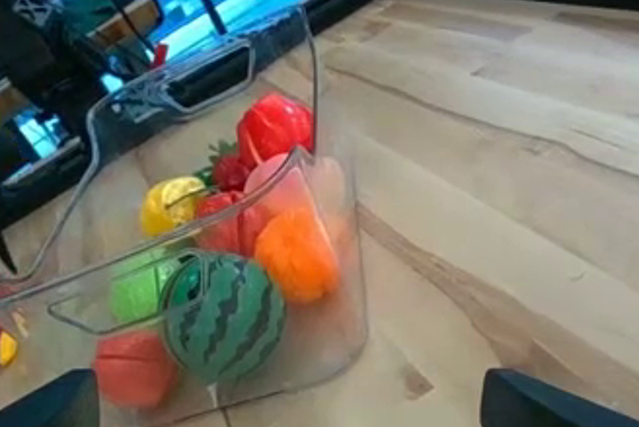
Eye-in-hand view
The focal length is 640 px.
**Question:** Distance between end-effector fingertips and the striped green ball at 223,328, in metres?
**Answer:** 0.180 metres

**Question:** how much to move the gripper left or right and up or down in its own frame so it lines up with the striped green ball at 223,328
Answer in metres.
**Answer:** left: 0.023 metres, down: 0.061 metres

